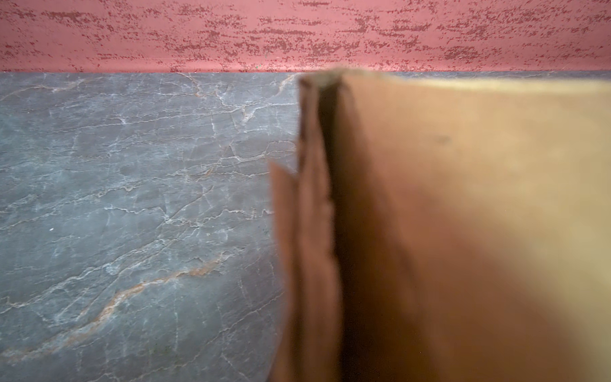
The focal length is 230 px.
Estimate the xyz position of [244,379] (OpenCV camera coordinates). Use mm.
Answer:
(-37, 107, 140)

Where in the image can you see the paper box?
(315, 235)

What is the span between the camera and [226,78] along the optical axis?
1.000ft

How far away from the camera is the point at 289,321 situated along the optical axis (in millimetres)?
157

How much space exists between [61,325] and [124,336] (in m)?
0.044

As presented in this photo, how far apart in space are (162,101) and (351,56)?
0.260m

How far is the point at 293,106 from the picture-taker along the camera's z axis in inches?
10.91

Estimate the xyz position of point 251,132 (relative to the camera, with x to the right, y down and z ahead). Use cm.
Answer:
(-6.0, -6.1, 25.3)

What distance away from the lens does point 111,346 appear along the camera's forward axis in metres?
0.148

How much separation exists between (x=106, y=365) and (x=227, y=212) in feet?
0.380

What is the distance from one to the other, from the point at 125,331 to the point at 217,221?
0.289 feet

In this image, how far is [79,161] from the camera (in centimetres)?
22.7

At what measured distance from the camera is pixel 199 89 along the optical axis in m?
0.291

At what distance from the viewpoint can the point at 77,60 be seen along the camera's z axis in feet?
1.066

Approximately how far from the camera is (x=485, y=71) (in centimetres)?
35.0

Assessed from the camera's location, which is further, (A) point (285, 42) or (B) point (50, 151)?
(A) point (285, 42)

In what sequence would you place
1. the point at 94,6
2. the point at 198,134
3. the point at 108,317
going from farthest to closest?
the point at 94,6, the point at 198,134, the point at 108,317

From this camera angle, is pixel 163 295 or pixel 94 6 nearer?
pixel 163 295
